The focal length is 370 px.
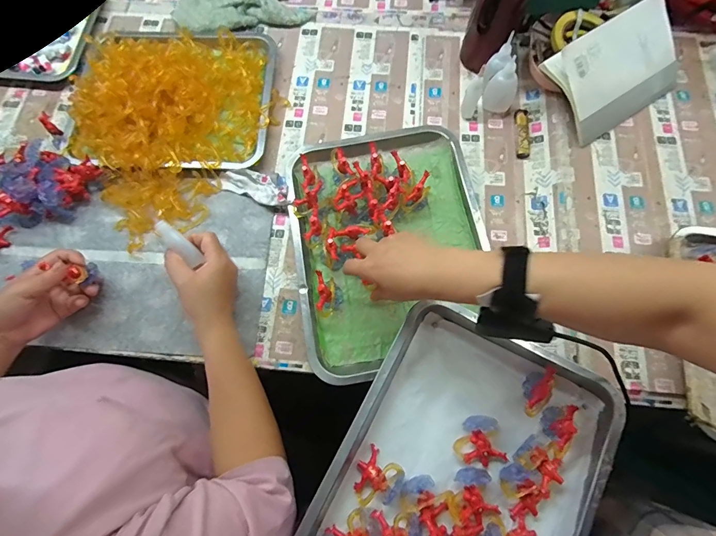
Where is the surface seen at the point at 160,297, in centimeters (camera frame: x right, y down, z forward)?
(-27.4, 4.1, 52.0)

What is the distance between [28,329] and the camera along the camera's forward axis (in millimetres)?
460

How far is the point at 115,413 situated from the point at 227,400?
0.11 meters

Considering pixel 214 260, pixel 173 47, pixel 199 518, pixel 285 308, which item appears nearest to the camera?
pixel 199 518

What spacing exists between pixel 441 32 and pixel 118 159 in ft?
1.85

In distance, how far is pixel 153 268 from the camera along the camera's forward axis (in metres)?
0.53

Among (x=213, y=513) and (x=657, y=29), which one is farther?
(x=657, y=29)

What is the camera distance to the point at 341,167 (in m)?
0.53

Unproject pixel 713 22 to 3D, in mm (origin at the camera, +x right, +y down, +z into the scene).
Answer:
(557, -385, 585)

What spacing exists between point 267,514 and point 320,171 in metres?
0.44

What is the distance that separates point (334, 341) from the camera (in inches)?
19.48

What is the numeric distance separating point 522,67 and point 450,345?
47.0 centimetres

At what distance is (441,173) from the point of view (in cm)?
56.2

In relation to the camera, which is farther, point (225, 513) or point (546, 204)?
point (546, 204)

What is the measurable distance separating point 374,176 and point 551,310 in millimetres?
301

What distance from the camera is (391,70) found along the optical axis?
62.5 centimetres

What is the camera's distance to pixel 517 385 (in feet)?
1.48

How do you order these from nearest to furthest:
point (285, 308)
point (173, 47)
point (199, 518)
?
point (199, 518) → point (285, 308) → point (173, 47)

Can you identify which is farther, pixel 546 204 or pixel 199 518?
pixel 546 204

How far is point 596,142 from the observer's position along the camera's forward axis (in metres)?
0.55

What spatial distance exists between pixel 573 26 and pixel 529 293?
1.668ft

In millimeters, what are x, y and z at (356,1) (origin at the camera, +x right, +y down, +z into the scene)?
(-3, -477, 669)

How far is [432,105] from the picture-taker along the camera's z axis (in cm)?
60.3
